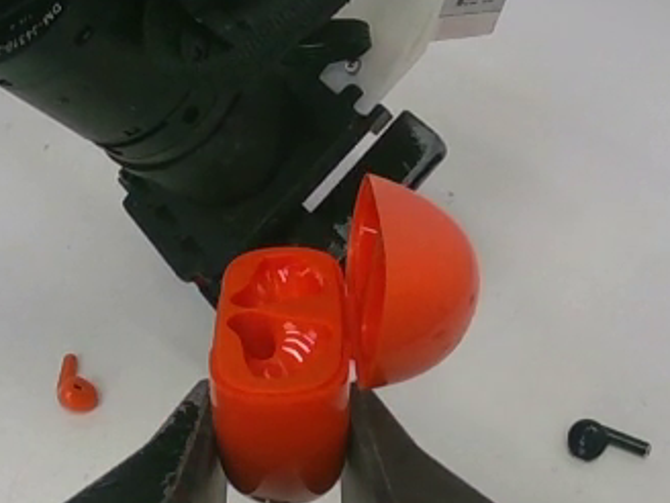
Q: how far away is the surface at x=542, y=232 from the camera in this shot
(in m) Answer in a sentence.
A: In camera coordinates, the surface at x=542, y=232 has a depth of 0.416 m.
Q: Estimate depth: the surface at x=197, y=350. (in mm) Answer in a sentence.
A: The surface at x=197, y=350 lies at roughly 361 mm from the camera.
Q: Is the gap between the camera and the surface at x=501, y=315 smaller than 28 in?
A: yes
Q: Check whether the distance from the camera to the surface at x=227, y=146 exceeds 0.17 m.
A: yes
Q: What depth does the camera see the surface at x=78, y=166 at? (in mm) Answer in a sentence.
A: The depth of the surface at x=78, y=166 is 453 mm.
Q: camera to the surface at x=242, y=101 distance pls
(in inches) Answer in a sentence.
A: The depth of the surface at x=242, y=101 is 9.7 in.
